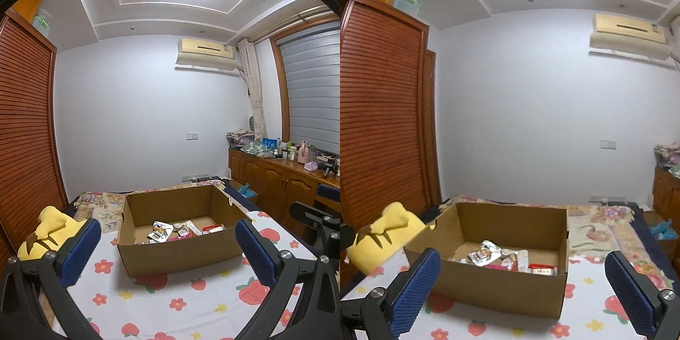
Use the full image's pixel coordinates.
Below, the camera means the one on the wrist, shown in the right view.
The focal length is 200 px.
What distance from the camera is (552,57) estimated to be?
6.174ft

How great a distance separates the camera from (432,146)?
2.275 meters

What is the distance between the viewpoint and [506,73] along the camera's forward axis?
2034 millimetres

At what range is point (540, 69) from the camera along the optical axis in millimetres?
1943

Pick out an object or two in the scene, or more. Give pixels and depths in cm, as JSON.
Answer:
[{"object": "snack packets", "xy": [508, 258], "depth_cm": 46.2}]

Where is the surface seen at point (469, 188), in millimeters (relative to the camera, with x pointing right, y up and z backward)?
(-496, -216, -2442)

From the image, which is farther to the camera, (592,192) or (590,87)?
(592,192)

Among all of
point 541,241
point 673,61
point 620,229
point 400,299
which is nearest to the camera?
point 400,299

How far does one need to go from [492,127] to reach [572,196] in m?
1.167

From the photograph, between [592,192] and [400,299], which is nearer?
[400,299]

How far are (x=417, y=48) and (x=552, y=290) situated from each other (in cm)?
152.1

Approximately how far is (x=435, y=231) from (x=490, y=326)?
25.3cm

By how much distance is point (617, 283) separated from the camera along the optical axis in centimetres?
8.2

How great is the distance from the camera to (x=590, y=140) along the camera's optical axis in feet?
6.515

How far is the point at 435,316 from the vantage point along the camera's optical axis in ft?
0.986

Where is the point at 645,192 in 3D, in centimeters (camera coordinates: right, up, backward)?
(153.1, -21.3, -193.5)

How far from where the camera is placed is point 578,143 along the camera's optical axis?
2023 mm

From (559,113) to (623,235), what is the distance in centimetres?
138.4
